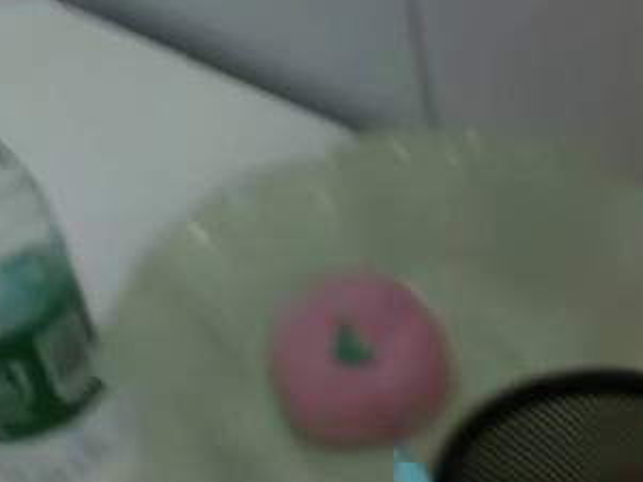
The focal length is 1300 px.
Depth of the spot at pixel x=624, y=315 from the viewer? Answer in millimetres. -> Approximately 491 millimetres.
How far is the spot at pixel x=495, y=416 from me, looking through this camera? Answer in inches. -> The camera is 14.2 inches from the spot at pixel x=495, y=416.
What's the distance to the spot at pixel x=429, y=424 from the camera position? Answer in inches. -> I'd estimate 19.4 inches.
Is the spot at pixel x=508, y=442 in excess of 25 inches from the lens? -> nope
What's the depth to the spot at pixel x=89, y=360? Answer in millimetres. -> I'd say 489 millimetres.
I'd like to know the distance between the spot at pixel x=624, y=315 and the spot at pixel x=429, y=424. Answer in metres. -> That's roughly 0.081 metres.
